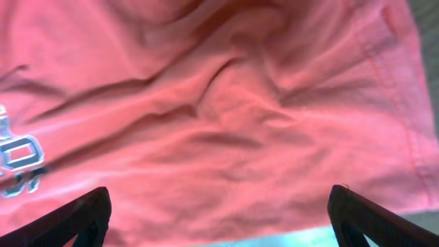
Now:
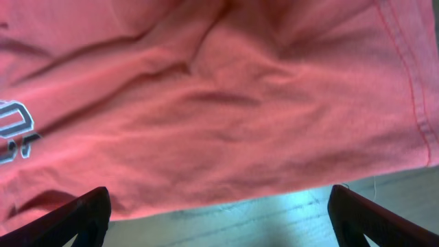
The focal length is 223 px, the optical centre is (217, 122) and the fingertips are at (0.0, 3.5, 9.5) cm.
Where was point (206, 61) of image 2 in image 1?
[211, 105]
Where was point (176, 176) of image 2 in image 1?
[180, 213]
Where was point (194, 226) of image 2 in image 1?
out of view
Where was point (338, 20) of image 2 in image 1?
[335, 71]
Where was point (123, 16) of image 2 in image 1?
[134, 61]
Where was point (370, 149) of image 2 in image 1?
[370, 192]
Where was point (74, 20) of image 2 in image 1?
[88, 64]
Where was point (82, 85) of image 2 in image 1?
[92, 123]
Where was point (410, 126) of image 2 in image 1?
[409, 170]
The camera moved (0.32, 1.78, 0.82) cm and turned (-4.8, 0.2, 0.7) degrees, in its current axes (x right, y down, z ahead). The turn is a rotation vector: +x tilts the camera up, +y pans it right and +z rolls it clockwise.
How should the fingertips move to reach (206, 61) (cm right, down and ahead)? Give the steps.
In image 1: (211, 105)
Lens distortion: small
With the camera's turn undone = (211, 105) rotated by (4.8, -0.2, -0.7) degrees = (210, 86)
Shift in y = 86 - 61 = 25 px
Pixels from centre = 86 - 122 = -36 px
Depth = (focal length * move down - pixels from centre * move ahead) / shift = (223 * 1.78 - (-36) * 0.82) / 25 = (396.94 - (-29.52)) / 25 = 426.46 / 25 = 17.1 cm
Right of the camera = (x - centre x) * depth / focal length = (206 - 217) * 17.1 / 223 = -0.8 cm
Down from the camera = (y - centre y) * depth / focal length = (61 - 122) * 17.1 / 223 = -4.7 cm
From the fingertips = (right, down, depth) - fingertips = (-0.8, -4.7, 17.1) - (0.0, 3.5, 9.5) = (-0.8, -8.2, 7.6) cm
Between the fingers? no
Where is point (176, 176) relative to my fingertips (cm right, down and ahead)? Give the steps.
In image 1: (180, 213)
Lens distortion: small
With the camera's turn undone = (180, 213) rotated by (4.8, -0.2, -0.7) degrees = (181, 192)
Shift in y = 192 - 176 = 16 px
Pixels from centre = 192 - 122 = 70 px
Depth = (focal length * move down - pixels from centre * move ahead) / shift = (223 * 1.78 - 70 * 0.82) / 16 = (396.94 - 57.4) / 16 = 339.54 / 16 = 21.2 cm
Right of the camera = (x - centre x) * depth / focal length = (176 - 217) * 21.2 / 223 = -3.9 cm
Down from the camera = (y - centre y) * depth / focal length = (176 - 122) * 21.2 / 223 = 5.1 cm
From the fingertips = (right, down, depth) - fingertips = (-3.9, 5.1, 21.2) - (0.0, 3.5, 9.5) = (-3.9, 1.6, 11.7) cm
Between the fingers? no
